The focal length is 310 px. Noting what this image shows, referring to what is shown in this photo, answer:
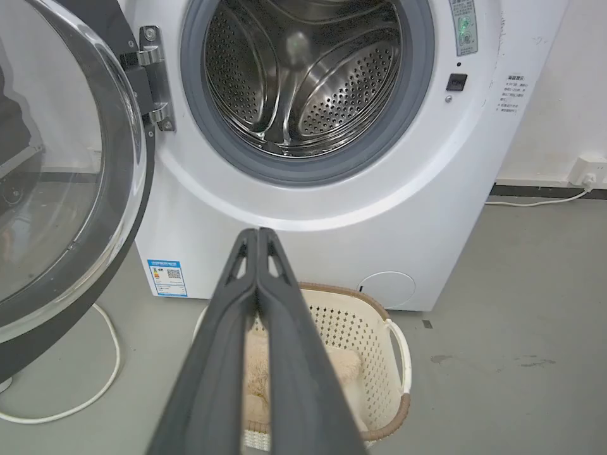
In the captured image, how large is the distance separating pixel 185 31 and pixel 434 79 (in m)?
0.336

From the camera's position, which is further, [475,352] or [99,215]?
[475,352]

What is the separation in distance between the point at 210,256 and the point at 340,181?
0.925ft

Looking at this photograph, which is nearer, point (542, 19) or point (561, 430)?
point (542, 19)

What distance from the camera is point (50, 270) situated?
11.54 inches

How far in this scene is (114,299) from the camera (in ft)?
2.215

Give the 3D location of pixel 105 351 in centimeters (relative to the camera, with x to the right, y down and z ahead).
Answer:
(-39.5, 24.9, 57.5)

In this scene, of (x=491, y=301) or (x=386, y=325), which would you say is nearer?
(x=386, y=325)

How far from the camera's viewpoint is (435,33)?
394mm

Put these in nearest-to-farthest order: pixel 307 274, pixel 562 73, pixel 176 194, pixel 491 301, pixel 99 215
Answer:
pixel 99 215 < pixel 176 194 < pixel 307 274 < pixel 491 301 < pixel 562 73

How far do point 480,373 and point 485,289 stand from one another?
23.9 cm

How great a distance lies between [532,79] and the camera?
410 mm

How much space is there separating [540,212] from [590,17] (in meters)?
0.561

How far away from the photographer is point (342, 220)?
54.5 centimetres

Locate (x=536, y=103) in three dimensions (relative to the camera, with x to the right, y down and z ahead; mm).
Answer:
(683, -364, 956)

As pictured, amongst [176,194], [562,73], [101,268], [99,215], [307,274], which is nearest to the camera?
[101,268]

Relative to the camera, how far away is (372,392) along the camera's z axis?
0.513m

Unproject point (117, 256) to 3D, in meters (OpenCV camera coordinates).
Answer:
(-0.199, 0.032, 0.311)

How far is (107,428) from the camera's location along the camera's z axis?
1.556 feet

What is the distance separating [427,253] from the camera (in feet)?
1.925

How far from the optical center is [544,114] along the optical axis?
3.219ft

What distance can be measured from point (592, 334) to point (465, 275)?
268mm

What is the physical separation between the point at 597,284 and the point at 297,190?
2.720 feet
